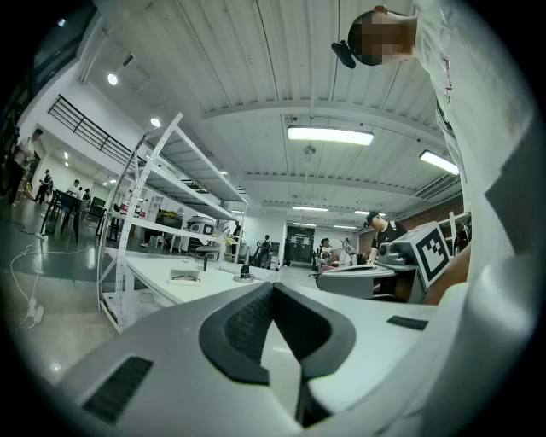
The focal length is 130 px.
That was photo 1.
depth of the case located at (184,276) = 1.9 feet
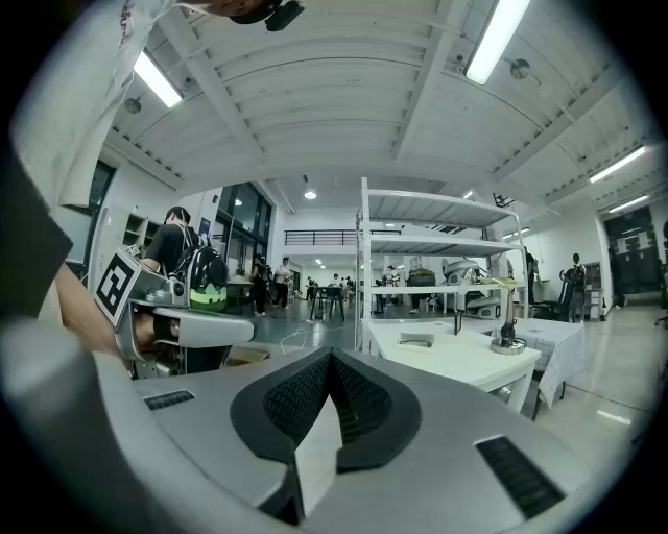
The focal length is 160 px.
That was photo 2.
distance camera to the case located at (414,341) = 2.0 feet
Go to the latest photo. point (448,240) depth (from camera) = 3.8 feet
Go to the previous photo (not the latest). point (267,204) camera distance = 15.4 feet
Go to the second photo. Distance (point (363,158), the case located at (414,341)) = 7.2 feet
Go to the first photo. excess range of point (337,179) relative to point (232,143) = 1.9 feet
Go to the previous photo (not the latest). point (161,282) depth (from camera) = 1.5 feet
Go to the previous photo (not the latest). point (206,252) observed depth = 6.3 feet
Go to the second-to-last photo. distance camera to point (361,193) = 10.7 feet
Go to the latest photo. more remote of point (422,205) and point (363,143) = point (363,143)
